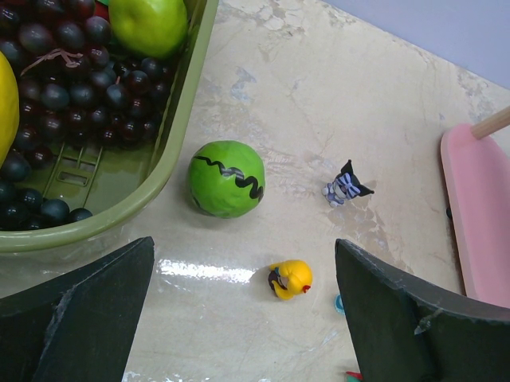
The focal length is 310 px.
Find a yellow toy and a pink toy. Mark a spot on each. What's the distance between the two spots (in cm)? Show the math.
Yellow toy: at (289, 278), depth ≈ 30.5 cm
Pink toy: at (475, 163), depth ≈ 54.8 cm
Offset across the image ≈ 38.0 cm
Depth offset = 54.8 − 30.5 = 24.3 cm
Distance = √(offset across the image² + depth offset²) = √(38.0² + 24.3²) = 45.1 cm
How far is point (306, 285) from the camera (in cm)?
30.8
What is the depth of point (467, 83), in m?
0.705
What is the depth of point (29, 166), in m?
0.238
